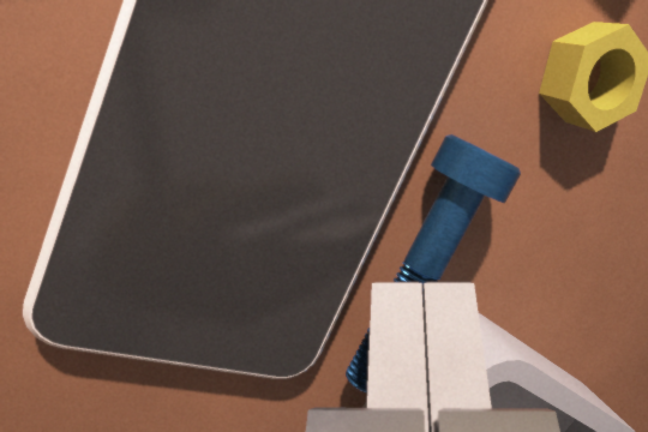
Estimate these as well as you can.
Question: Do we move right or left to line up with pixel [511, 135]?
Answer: Right.

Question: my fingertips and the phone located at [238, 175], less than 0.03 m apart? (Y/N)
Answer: N.

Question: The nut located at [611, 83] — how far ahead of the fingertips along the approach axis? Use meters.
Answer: Approx. 0.058 m.

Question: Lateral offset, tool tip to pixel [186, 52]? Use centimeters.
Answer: Left: 5.1 cm.

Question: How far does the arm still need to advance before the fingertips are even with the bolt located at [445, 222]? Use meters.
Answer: Approx. 0.017 m.

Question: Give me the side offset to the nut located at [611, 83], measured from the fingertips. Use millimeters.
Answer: Right: 57 mm.

